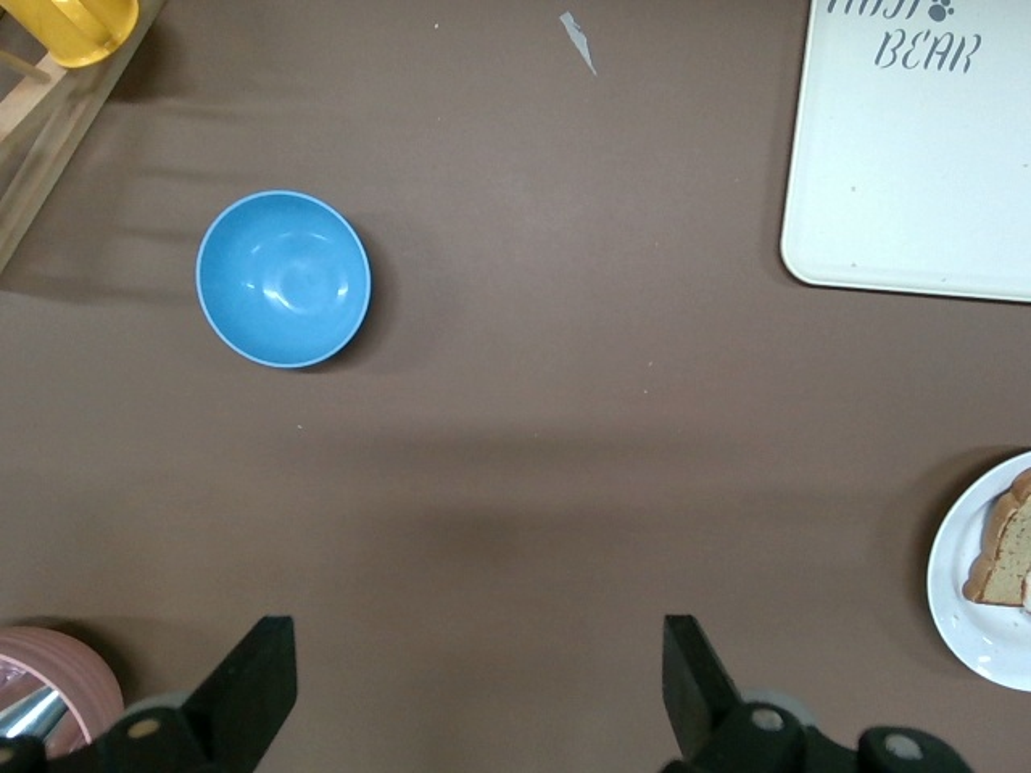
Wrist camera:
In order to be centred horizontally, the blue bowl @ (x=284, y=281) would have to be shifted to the right.
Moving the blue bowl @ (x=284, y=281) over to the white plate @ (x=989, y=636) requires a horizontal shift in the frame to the right.
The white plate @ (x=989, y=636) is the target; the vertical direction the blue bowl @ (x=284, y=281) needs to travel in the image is down.
